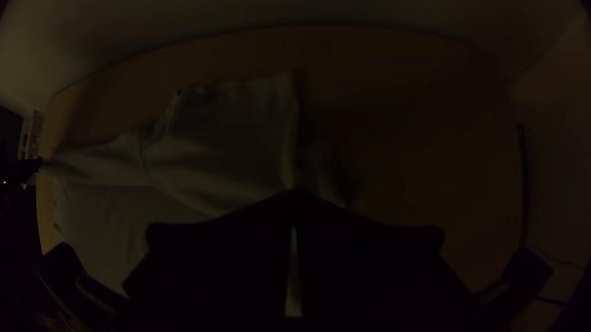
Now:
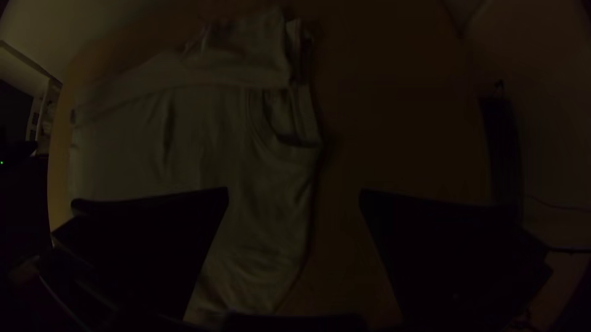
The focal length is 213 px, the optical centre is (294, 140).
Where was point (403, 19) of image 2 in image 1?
[471, 136]
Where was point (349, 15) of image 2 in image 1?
[403, 136]
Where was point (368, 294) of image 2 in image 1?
out of view
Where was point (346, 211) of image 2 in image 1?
out of view
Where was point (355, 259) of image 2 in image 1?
out of view
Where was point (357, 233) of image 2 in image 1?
out of view
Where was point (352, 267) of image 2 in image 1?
out of view
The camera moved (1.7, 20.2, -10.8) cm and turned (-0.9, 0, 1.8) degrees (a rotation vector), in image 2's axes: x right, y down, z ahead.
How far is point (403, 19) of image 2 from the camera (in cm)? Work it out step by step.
In image 1: (471, 136)
Lens distortion: too large to triangulate
Depth ≈ 29.6 cm
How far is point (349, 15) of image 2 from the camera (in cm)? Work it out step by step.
In image 1: (403, 136)
Lens distortion: too large to triangulate
Depth ≈ 30.5 cm
